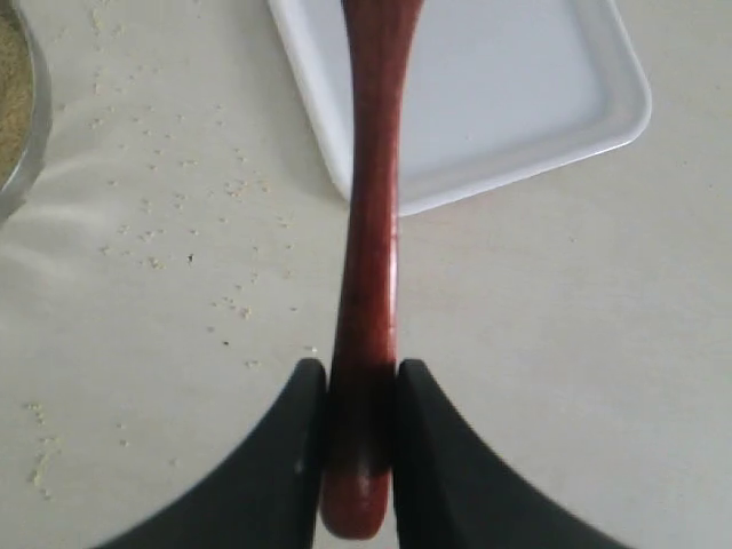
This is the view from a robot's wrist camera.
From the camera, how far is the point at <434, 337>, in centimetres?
28.9

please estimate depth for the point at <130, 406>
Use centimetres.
25.6

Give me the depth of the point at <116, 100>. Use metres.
0.277

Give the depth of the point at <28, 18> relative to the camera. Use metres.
0.275

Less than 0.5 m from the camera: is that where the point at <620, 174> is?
Yes

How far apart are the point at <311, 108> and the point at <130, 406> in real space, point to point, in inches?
6.5

